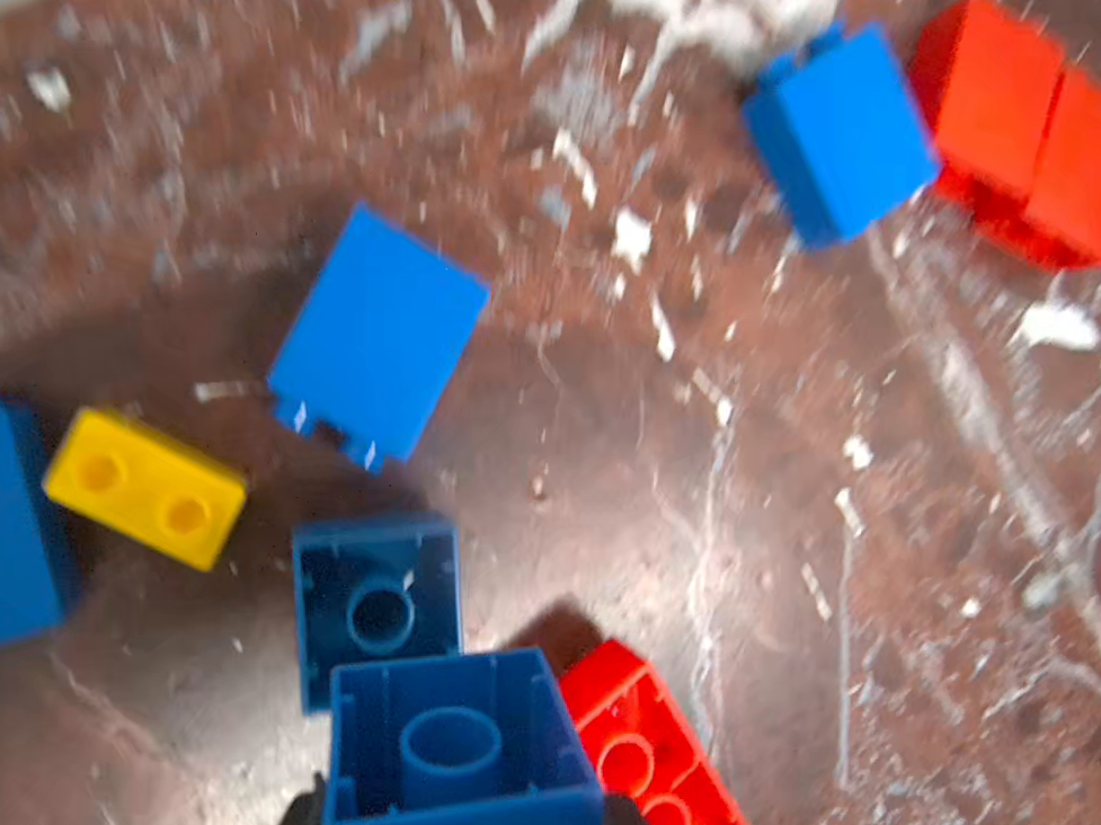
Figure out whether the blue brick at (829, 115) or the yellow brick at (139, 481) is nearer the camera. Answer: the yellow brick
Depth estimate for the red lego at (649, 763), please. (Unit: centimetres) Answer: around 16.1 cm
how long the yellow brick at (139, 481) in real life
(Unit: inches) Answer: around 1.3 in
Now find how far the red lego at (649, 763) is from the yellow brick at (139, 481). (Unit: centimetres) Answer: around 11.6 cm
